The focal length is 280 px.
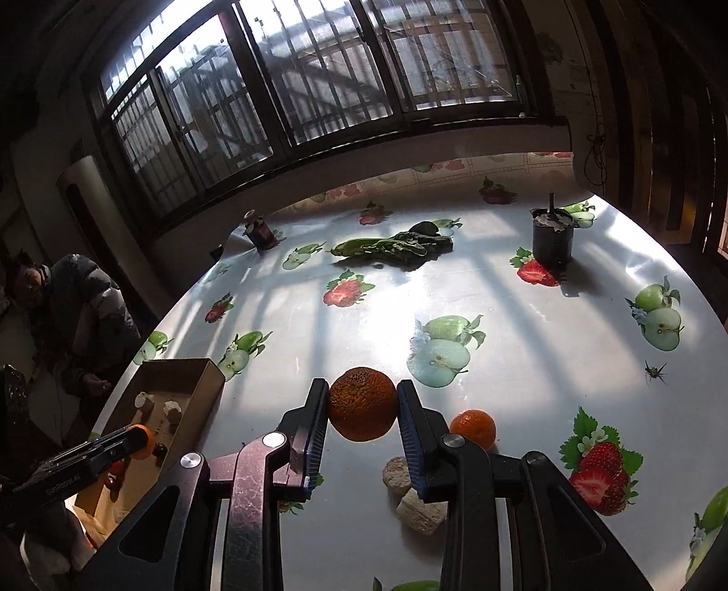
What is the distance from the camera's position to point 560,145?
2.725ft

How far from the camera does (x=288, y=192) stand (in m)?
1.260

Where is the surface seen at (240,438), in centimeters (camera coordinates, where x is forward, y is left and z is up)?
(25.1, 12.4, -13.0)

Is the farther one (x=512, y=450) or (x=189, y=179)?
(x=189, y=179)

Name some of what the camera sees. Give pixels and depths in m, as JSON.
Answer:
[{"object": "darker orange", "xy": [363, 403], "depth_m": 0.105}]

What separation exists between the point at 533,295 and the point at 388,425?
0.256 m

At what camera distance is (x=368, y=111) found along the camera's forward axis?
3.529 feet

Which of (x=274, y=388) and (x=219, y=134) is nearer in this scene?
(x=274, y=388)

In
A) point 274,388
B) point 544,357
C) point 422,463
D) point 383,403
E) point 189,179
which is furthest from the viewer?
point 189,179

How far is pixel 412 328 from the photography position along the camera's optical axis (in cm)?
29.8

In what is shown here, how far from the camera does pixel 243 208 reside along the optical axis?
1.352 metres

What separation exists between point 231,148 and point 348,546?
1.749m

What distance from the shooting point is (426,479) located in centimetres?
6.6

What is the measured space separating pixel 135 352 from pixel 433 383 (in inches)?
52.20

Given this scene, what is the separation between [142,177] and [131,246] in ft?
1.781

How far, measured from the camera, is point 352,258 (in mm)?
461

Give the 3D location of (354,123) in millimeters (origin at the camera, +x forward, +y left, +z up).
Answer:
(1129, 27, 927)

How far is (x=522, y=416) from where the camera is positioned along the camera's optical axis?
0.605 ft
